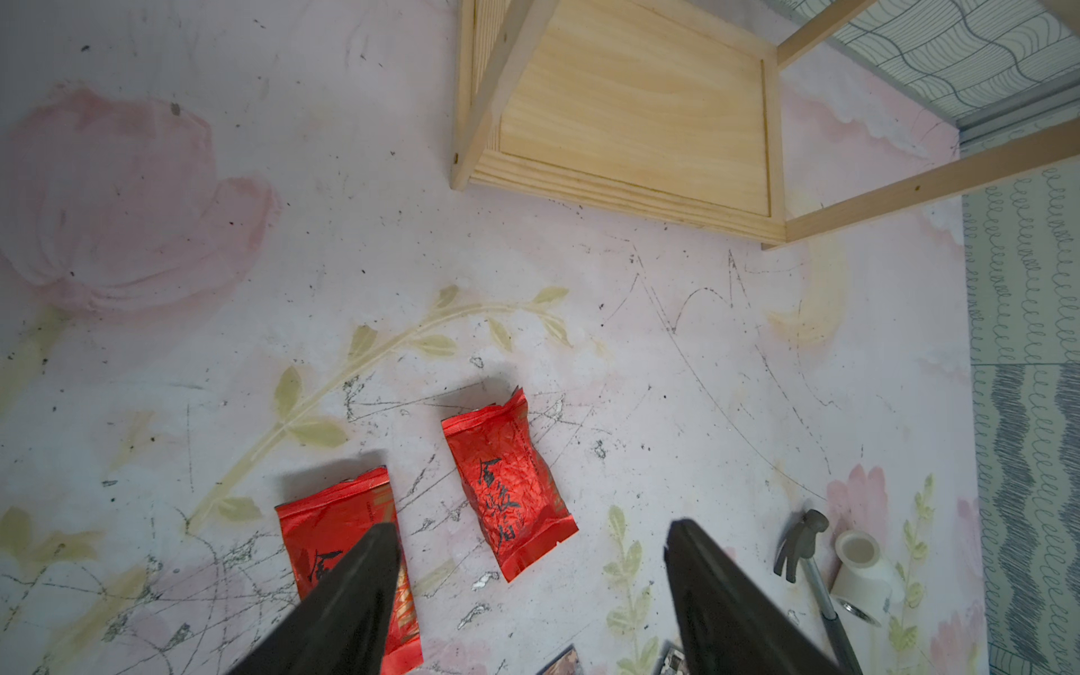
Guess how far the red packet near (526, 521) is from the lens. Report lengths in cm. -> The depth is 22.7 centimeters.
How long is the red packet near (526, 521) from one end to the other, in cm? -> I'd put the red packet near (526, 521) at 9.3 centimeters.
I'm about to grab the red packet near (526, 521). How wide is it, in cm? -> Looks like 4.9 centimeters.
